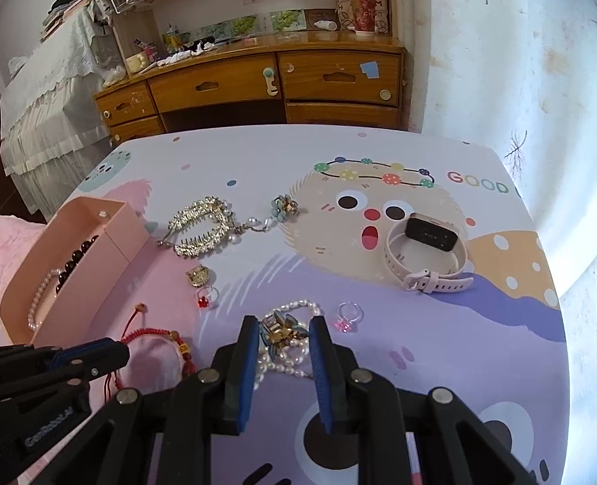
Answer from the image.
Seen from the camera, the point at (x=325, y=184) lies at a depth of 27 cm.
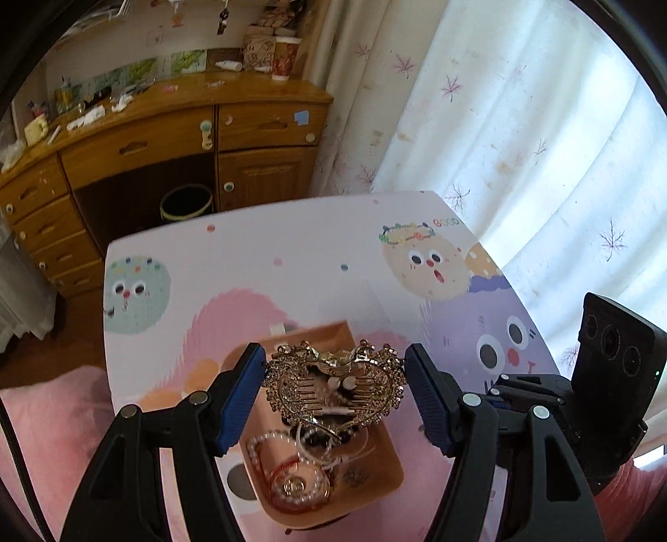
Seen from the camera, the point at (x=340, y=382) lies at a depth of 12 cm.
